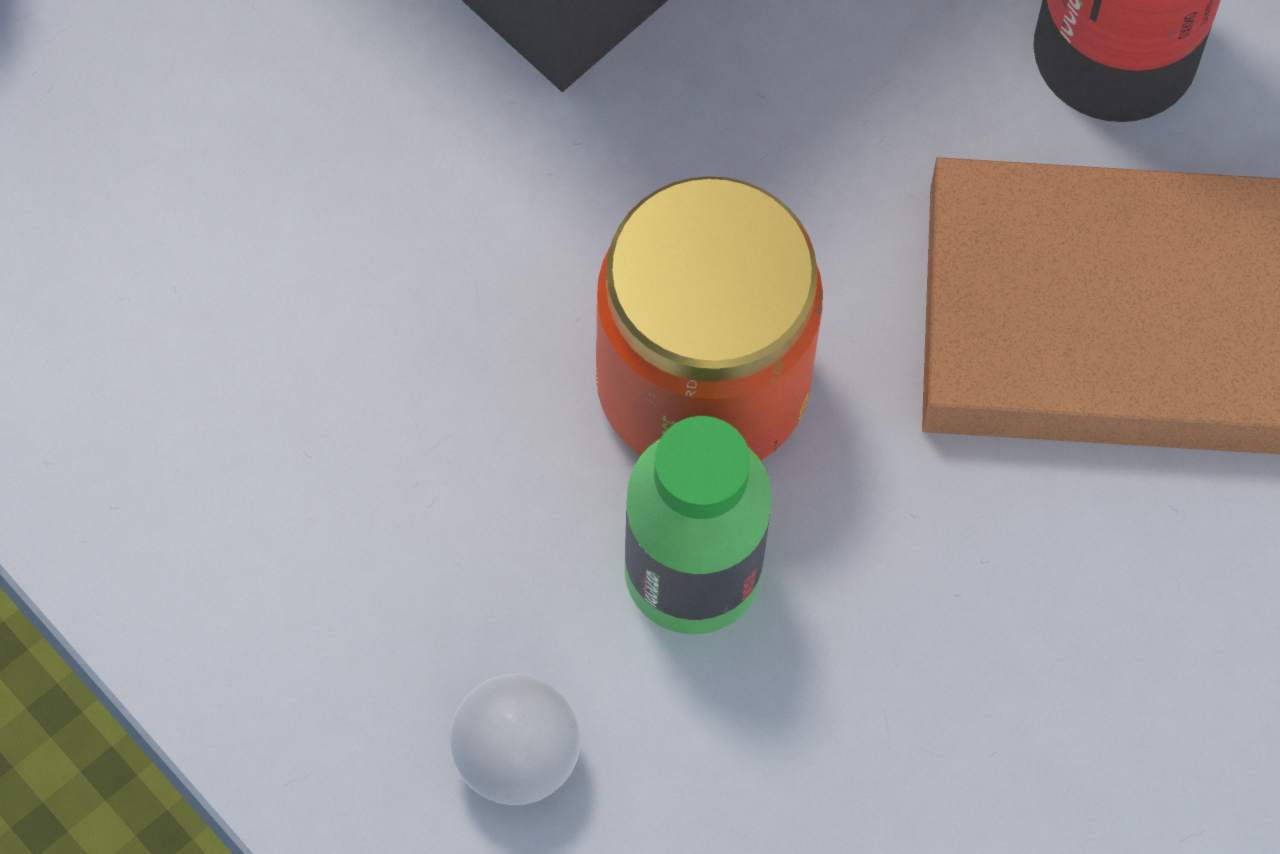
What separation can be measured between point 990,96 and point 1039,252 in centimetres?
7.8

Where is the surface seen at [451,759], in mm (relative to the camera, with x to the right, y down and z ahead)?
(-63, 111, 1248)

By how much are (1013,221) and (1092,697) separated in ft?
0.550

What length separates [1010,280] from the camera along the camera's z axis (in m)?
1.289

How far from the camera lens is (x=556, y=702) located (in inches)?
47.98

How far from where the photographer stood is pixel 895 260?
4.329ft

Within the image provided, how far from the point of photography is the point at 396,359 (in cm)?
130.2

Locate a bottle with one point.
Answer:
(696,527)

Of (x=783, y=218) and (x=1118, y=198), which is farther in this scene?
(x=1118, y=198)

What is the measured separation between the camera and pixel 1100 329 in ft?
4.209

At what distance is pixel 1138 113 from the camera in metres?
1.336

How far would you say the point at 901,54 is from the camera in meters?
1.350

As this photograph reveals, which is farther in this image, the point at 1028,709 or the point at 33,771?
the point at 33,771

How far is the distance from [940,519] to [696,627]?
0.094 metres

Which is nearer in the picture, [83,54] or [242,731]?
[242,731]

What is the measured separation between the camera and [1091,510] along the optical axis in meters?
1.285

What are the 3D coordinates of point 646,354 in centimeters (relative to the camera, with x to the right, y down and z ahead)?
(0.2, -2.3, 121.0)

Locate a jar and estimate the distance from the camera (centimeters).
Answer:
[708, 314], 120.7 centimeters
